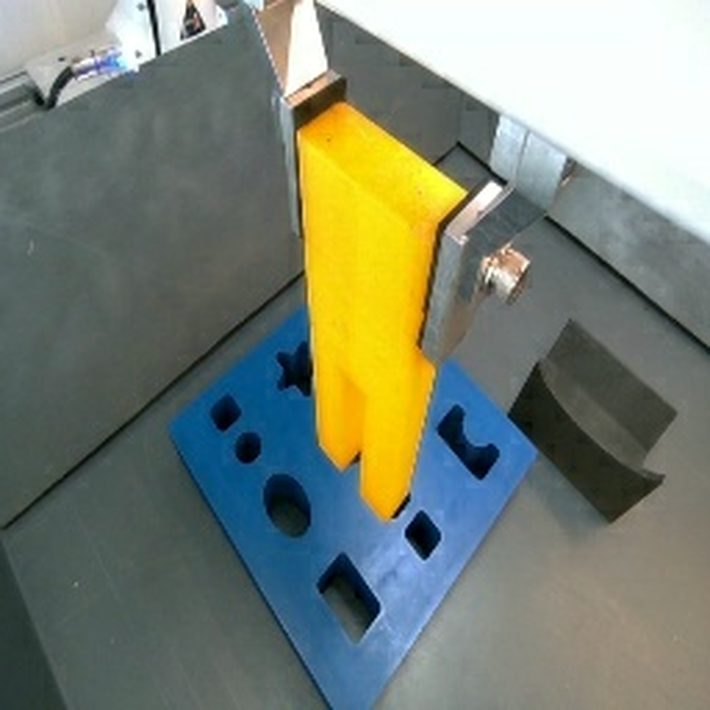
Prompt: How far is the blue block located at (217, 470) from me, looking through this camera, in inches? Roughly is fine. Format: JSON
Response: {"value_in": 14}

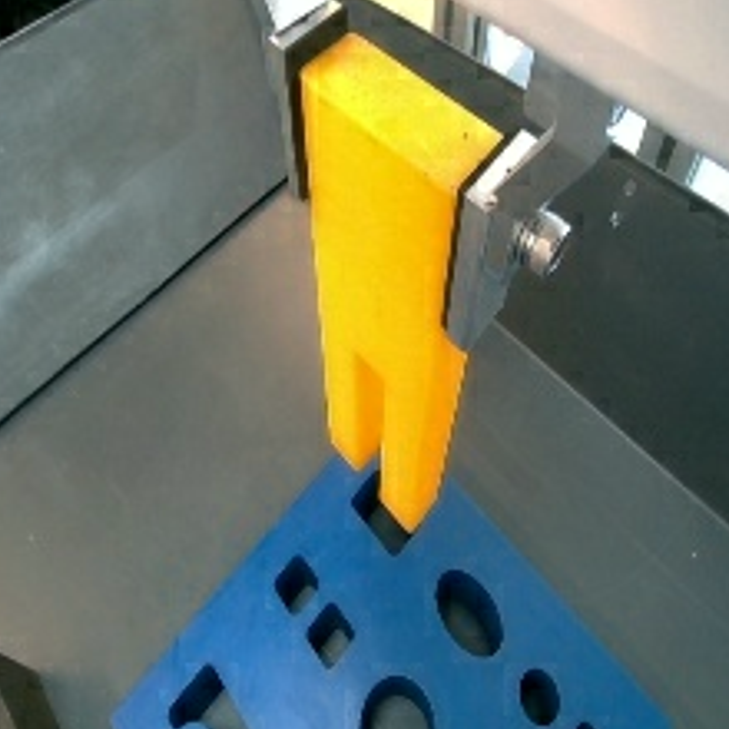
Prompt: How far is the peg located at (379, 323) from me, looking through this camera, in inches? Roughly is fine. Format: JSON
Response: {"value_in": 6}

